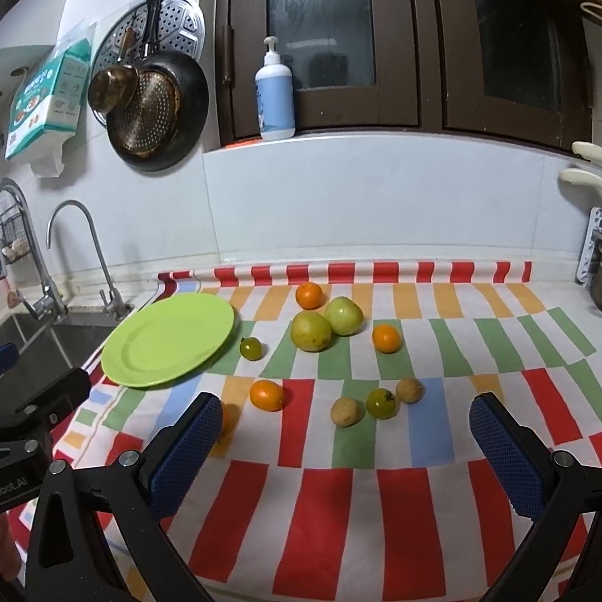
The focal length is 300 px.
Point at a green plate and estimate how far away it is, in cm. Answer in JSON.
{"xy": [176, 333], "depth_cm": 39.6}
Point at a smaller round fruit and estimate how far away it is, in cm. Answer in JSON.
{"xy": [381, 403], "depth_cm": 26.4}
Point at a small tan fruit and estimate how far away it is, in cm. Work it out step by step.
Position in the image: (346, 412)
Edges: (338, 398), (351, 425)
Apparent span = √((351 − 338)² + (425 − 398)²) = 30 px
Actual span ≈ 2.8 cm
Distance from the camera = focal length × actual span ÷ apparent span = 300 × 2.8 ÷ 30 = 28.0 cm
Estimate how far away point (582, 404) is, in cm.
24.7
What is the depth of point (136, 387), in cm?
30.3
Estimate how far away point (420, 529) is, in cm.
17.3
